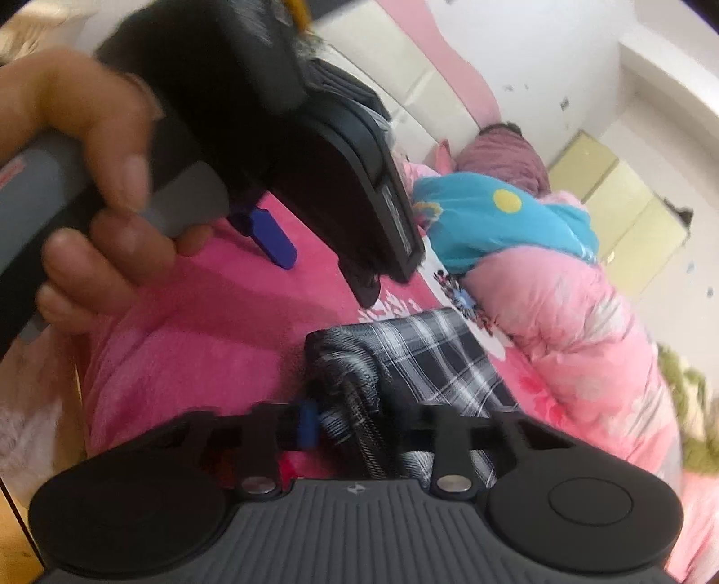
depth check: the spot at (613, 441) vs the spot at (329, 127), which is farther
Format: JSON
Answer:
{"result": "spot at (613, 441)"}
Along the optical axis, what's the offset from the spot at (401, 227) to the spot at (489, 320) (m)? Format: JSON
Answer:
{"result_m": 0.415}
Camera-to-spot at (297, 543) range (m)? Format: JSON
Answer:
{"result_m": 0.040}
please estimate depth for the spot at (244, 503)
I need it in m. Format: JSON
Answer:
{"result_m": 0.050}
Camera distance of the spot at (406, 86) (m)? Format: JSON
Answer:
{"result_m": 0.898}
